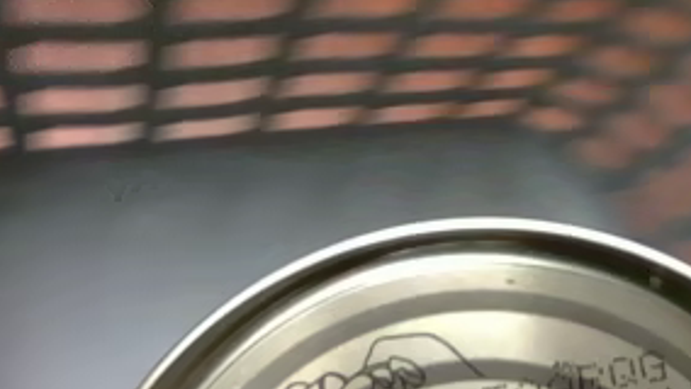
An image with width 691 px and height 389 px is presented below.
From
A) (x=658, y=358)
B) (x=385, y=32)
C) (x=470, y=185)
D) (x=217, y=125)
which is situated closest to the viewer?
(x=658, y=358)

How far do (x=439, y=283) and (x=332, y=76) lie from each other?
19.4 cm

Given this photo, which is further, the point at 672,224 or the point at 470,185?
the point at 470,185

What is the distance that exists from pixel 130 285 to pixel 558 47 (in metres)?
0.165

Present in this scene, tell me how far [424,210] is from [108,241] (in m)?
0.115

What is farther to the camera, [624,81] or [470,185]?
[470,185]

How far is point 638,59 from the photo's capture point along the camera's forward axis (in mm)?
270

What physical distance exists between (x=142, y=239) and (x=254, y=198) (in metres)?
0.040

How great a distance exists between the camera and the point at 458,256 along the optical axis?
0.236 feet

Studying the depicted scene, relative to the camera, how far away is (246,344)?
0.242ft

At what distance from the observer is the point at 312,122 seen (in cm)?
28.7

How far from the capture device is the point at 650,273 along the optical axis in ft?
0.226

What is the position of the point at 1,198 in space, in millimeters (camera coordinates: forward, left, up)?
(272, 106, -1)

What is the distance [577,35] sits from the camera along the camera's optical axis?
10.29 inches

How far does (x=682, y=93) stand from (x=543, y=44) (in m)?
0.055

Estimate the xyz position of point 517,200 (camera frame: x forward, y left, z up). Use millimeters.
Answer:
(326, -72, -2)

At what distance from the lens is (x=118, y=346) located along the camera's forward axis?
0.877ft

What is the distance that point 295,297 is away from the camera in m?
0.074

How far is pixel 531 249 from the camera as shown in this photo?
71 millimetres

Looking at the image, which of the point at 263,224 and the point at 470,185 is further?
the point at 470,185

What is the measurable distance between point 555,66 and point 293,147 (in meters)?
0.101

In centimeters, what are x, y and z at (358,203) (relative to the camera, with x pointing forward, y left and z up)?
(30.6, -0.6, -0.3)

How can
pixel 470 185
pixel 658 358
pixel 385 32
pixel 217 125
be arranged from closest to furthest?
pixel 658 358
pixel 385 32
pixel 217 125
pixel 470 185
